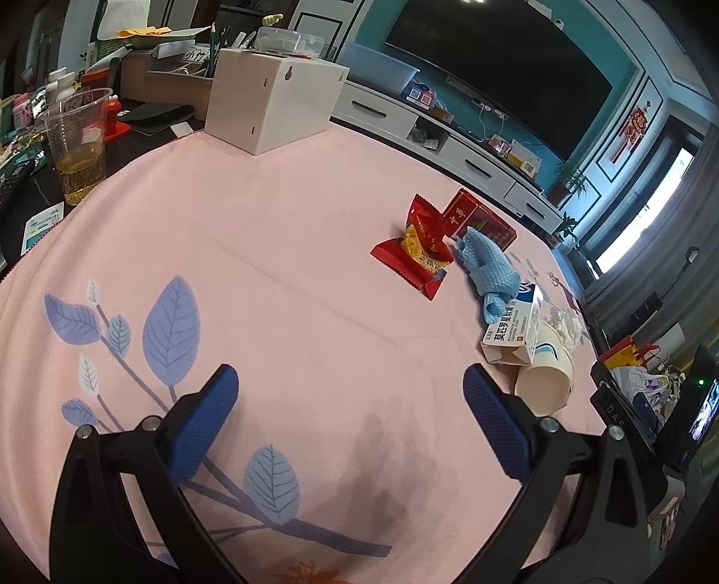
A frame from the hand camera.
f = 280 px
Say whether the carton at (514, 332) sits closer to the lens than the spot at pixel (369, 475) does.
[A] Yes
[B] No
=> [B] No
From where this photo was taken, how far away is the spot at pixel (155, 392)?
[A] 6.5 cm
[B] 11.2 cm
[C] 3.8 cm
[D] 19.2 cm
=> [B] 11.2 cm
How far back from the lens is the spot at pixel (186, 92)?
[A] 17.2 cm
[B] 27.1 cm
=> [B] 27.1 cm
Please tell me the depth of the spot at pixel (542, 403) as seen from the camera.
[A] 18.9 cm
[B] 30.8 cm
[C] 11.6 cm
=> [A] 18.9 cm
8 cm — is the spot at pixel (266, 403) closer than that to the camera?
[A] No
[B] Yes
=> [A] No
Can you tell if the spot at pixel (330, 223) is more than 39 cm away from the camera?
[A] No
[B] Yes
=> [A] No
